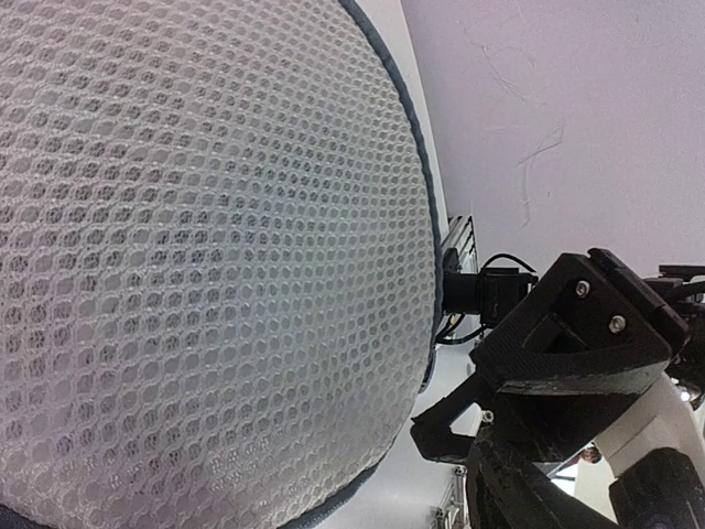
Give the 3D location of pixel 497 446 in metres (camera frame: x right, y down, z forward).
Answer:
(0.038, 0.046, 0.079)

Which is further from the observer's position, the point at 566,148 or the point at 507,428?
the point at 566,148

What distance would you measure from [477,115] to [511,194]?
152 mm

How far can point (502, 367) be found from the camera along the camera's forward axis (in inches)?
3.97

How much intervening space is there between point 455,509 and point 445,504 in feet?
0.205

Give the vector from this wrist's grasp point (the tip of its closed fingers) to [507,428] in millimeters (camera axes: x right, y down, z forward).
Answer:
(78, 27, 60)

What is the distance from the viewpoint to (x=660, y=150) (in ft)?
1.451

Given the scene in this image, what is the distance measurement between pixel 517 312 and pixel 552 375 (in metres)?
0.026

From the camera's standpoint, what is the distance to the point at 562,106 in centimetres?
50.5

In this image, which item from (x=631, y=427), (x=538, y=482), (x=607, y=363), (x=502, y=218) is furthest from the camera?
(x=502, y=218)

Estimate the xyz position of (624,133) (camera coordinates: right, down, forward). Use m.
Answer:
(0.452, -0.201, 0.468)

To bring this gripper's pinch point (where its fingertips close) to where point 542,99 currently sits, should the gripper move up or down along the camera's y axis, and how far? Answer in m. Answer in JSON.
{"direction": "up", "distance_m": 0.311}

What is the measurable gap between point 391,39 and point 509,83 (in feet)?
0.693

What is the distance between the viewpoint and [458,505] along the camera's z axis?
765mm

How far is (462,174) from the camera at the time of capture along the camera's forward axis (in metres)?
0.646

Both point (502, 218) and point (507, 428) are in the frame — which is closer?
point (507, 428)

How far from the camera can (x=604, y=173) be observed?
20.26 inches

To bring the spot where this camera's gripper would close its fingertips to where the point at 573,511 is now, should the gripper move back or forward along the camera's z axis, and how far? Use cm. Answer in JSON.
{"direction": "back", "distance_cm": 4.2}

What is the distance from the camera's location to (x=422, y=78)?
1.948 ft

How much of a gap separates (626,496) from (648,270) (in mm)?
608

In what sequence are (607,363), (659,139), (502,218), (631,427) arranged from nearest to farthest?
(607,363)
(631,427)
(659,139)
(502,218)

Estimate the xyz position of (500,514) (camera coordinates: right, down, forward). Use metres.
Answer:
(0.039, 0.063, 0.073)

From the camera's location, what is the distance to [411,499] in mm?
529

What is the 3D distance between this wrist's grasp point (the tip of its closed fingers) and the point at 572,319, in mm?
105

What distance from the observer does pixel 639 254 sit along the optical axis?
53.1 cm

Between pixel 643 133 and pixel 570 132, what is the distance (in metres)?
0.131
